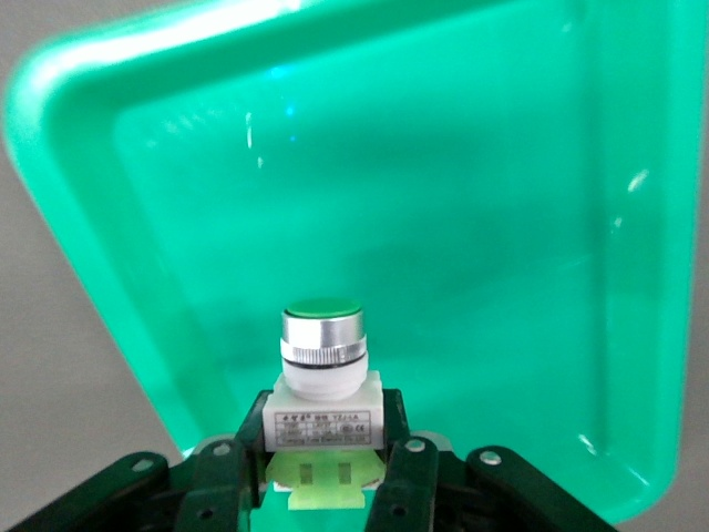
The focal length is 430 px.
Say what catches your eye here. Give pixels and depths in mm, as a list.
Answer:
- green cap (324, 308): 139 mm

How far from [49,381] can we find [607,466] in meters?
0.343

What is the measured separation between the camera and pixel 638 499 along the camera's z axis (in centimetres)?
27.1

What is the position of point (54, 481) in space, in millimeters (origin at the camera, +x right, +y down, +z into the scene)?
(-177, 123, 248)

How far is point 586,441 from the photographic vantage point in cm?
28.3

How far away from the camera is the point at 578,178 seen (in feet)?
0.692

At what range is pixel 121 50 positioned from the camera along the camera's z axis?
153 millimetres

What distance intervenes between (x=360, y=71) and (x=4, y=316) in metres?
0.205

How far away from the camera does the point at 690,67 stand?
0.545 ft

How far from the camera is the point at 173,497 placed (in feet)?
0.344

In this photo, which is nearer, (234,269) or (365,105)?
(365,105)

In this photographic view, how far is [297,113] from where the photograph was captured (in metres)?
0.186

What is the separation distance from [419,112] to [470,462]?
5.70 inches

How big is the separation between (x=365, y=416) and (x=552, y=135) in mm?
157

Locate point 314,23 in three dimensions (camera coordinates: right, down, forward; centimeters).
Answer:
(-1.7, -9.4, 16.2)

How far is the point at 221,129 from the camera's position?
0.605 feet

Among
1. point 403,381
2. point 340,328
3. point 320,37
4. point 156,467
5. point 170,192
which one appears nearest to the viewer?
point 156,467

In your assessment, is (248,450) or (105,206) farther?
(105,206)
